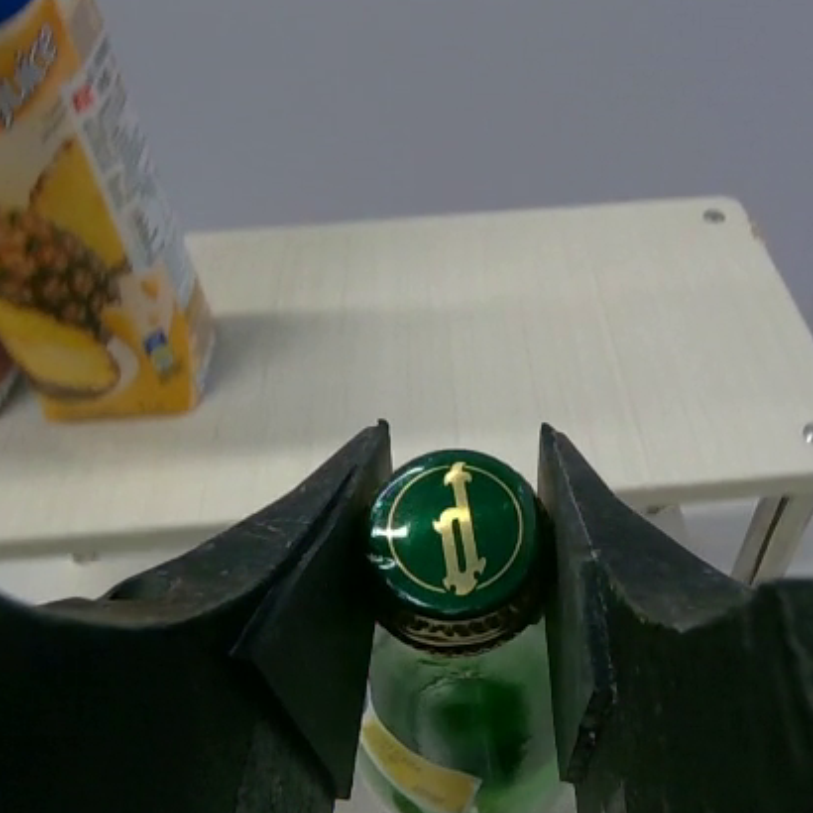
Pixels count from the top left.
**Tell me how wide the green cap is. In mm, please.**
25 millimeters

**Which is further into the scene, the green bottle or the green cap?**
the green bottle

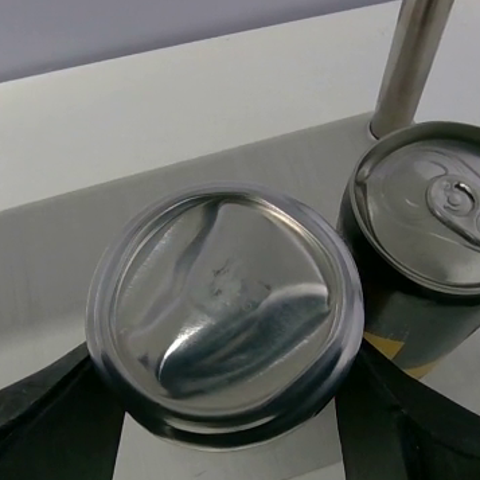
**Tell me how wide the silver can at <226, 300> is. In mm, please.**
58 millimeters

